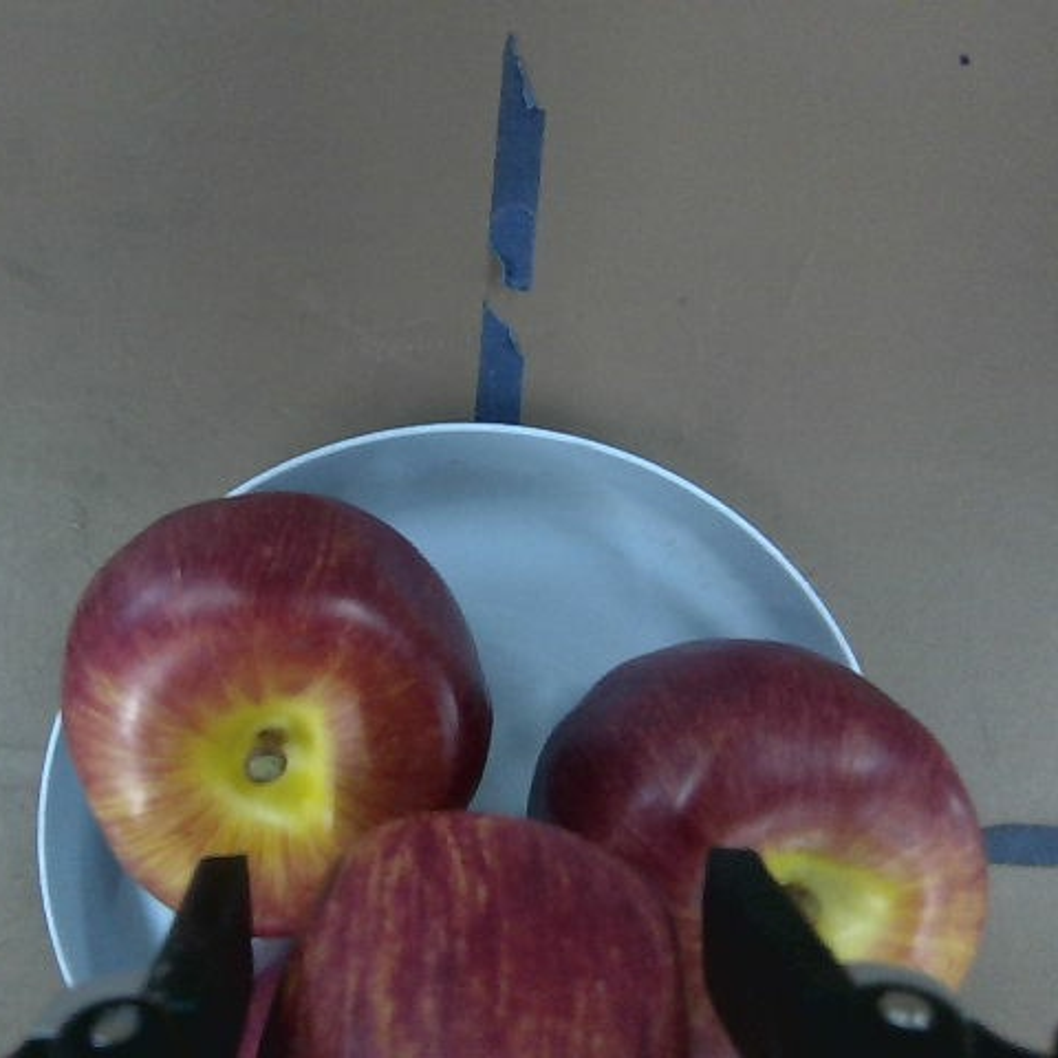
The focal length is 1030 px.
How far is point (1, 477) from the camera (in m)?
0.228
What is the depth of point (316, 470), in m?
0.208
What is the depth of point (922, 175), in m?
0.219
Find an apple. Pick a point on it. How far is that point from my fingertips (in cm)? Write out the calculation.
Where the fingertips would meet: pixel (474, 898), depth ≈ 16.0 cm
Apple: pixel (274, 693), depth ≈ 16.2 cm
Ahead = object depth − fingertip depth = 16.2 − 16.0 = 0.2 cm
Right of the fingertips ≈ -3.1 cm
Down from the fingertips ≈ -3.2 cm
Total distance = √(ahead² + right² + down²) = √(0.2² + (-3.1)² + (-3.2)²) = 4.5 cm
